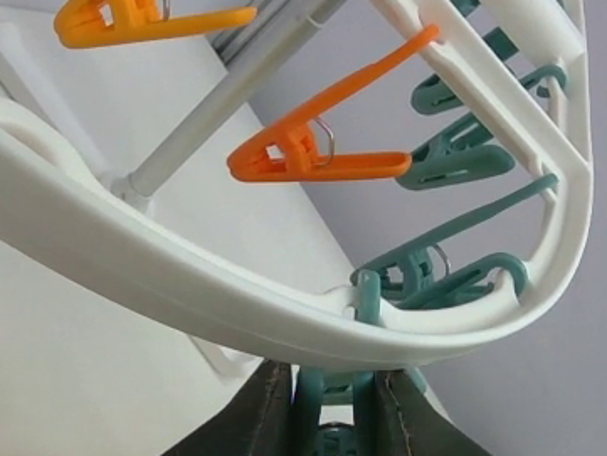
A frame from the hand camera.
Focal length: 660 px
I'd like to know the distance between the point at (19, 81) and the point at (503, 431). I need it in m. About 0.707 metres
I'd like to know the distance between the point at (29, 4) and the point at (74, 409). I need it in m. About 0.411 metres
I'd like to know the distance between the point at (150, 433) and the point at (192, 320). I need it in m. About 0.428 metres
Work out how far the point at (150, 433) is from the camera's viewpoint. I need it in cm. About 48.6 centimetres
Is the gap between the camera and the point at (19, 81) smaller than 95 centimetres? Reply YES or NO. YES
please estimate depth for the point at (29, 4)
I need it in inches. About 25.9 inches
